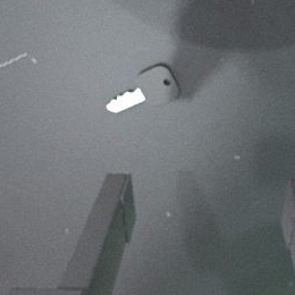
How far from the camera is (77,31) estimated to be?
199 millimetres

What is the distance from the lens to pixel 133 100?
21.1 centimetres

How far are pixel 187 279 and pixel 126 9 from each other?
0.202 metres

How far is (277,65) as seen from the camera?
7.51 inches

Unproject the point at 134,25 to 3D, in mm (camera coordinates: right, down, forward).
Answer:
(-6, -62, 193)

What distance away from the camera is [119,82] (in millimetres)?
210

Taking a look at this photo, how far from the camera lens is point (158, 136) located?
0.737 feet

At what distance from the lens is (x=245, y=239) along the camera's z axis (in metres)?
0.259

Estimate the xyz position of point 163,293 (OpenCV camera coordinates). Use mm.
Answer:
(14, 118, 300)

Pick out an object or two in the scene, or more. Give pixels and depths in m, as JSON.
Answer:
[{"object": "key", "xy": [149, 89], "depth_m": 0.205}]

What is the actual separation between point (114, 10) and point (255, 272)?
20.9cm

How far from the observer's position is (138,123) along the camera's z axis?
0.222 metres

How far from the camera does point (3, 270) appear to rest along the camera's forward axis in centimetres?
30.7
